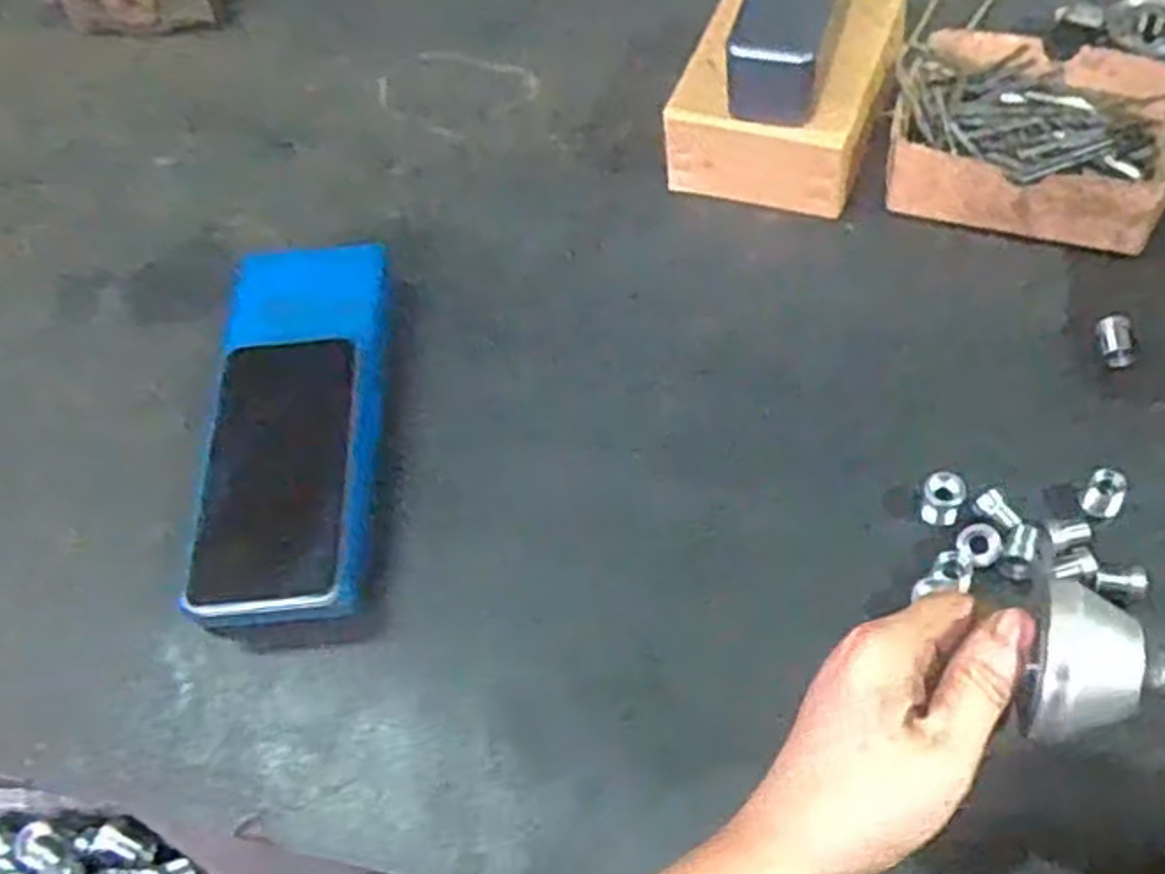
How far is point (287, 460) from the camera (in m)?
0.567
